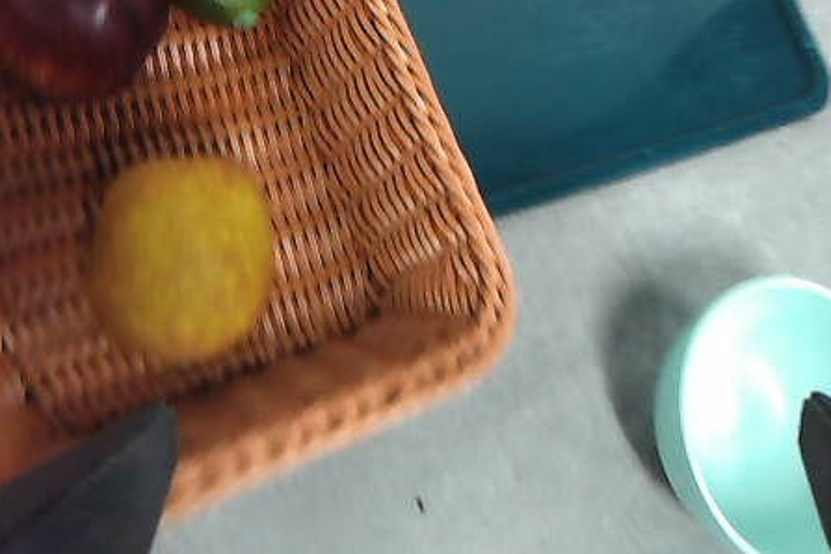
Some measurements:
[request] The basket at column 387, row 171 — how far ahead of the fingertips along the approach axis? No need to be exact.
[reply] 21 centimeters.
[request] How much left-right adjustment before the fingers are lined up with the basket? No need to be exact.
[reply] 4 centimeters left.
[request] How far do the arm's fingertips sit from the yellow-brown fruit? No need to be exact.
[reply] 18 centimeters.
